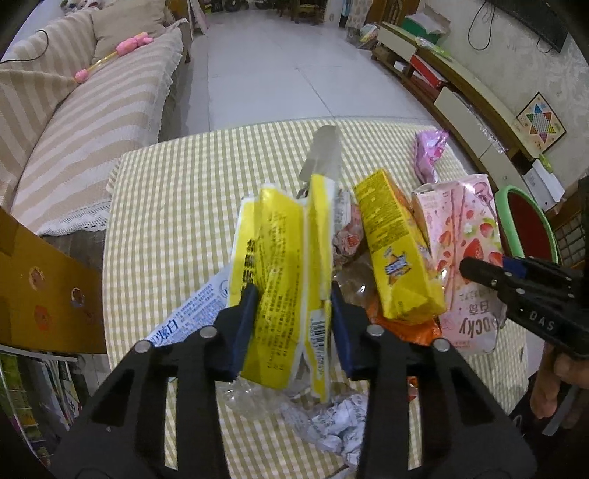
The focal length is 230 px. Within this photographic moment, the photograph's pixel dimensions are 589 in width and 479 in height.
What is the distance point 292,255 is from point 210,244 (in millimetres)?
128

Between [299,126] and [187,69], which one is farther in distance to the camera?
[187,69]

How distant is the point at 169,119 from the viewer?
57.0 centimetres

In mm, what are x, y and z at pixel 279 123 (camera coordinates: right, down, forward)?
(-18, -153, 295)

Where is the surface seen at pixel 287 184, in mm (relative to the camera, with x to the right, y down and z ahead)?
(-5, -53, 250)

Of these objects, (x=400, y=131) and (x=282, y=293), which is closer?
(x=282, y=293)

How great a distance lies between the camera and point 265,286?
0.347 feet

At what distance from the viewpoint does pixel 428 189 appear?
0.600 feet

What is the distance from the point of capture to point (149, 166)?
24.6 centimetres

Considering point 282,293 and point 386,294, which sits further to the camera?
point 386,294

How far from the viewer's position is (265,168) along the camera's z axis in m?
0.257

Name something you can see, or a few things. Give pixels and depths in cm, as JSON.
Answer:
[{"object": "checked bench", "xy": [166, 206], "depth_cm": 22.4}, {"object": "yellow wrapper", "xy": [284, 265], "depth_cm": 10.8}]

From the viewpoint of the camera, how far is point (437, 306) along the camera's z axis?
12.7cm

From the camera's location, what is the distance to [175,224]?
217 millimetres

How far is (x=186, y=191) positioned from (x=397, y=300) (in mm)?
234

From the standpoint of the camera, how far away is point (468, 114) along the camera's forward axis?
88.7 centimetres

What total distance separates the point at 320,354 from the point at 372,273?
10.4cm

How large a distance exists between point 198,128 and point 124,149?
0.662m
